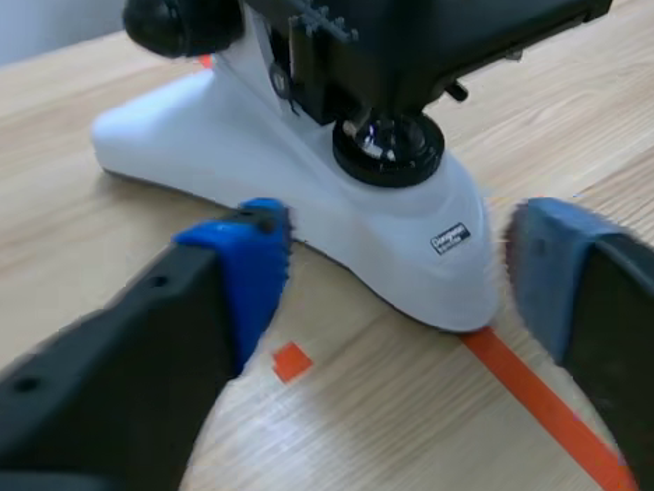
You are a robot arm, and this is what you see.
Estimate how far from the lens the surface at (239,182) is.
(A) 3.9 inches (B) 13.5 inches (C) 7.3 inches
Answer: B
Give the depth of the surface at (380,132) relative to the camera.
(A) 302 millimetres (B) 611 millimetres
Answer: A
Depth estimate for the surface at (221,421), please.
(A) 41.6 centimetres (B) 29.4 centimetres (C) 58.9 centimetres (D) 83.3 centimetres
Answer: B
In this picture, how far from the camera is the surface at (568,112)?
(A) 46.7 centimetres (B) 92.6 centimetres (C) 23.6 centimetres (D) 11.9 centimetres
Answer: A
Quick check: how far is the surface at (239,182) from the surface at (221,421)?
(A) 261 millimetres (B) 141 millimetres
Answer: B
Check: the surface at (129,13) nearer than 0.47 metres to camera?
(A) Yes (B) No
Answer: A
